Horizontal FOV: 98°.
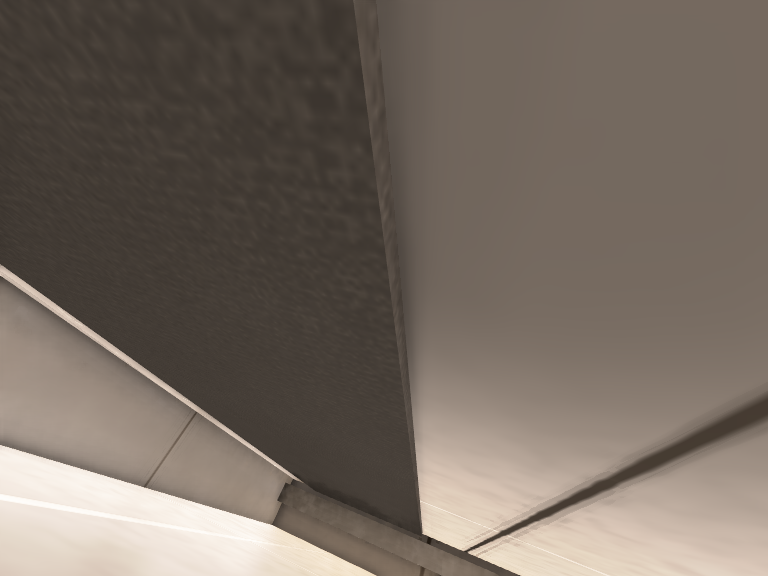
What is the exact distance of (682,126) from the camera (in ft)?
0.198

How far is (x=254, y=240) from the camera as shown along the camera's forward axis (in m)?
0.116

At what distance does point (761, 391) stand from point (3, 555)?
0.289m

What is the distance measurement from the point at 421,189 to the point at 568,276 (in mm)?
48

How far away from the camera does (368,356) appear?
156 mm

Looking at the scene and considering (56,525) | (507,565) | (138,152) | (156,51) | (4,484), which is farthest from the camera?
(507,565)

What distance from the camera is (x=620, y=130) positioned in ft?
0.210

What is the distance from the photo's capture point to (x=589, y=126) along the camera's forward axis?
6.5 cm

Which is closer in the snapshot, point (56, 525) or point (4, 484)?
point (56, 525)

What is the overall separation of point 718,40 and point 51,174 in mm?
197

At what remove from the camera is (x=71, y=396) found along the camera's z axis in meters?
0.420

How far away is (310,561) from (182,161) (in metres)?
0.698

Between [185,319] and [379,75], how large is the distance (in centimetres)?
19.5

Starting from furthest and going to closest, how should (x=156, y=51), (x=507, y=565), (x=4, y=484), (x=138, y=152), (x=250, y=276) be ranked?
(x=507, y=565), (x=4, y=484), (x=250, y=276), (x=138, y=152), (x=156, y=51)

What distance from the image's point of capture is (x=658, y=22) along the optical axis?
0.170 ft

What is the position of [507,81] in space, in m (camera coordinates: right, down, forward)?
(0.024, -0.040, 0.064)

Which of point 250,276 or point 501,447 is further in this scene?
point 501,447

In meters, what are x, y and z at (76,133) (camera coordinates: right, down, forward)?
(-0.097, -0.049, 0.106)

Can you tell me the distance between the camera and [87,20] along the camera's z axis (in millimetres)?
74

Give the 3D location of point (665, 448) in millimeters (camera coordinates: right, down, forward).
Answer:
(123, 70, 146)

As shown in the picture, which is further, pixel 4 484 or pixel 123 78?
pixel 4 484

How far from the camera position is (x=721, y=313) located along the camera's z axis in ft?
0.283

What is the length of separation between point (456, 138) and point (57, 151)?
137 mm
